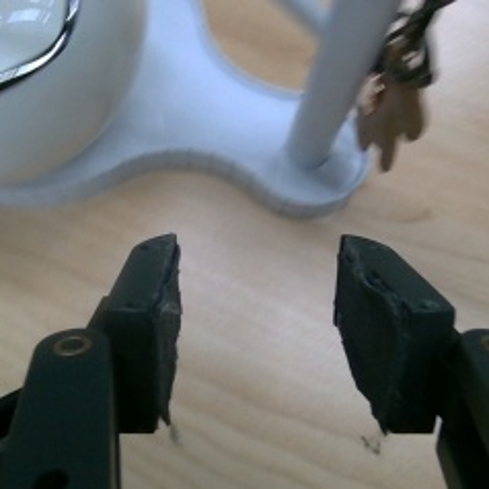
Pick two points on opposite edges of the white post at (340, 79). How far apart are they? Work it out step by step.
True size ≈ 1.7 cm
Endpoints: (313, 68), (359, 88)
Apparent size = sqrt((359 - 313)^2 + (88 - 68)^2) = 50 px
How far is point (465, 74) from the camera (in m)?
0.24
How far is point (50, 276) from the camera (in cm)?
19.7
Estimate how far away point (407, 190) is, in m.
0.21
